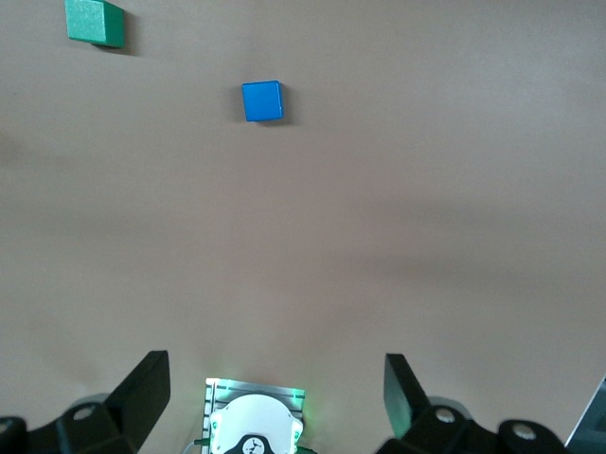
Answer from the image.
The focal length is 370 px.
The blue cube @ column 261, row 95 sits 48cm from the camera.
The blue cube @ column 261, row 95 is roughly 5cm across.
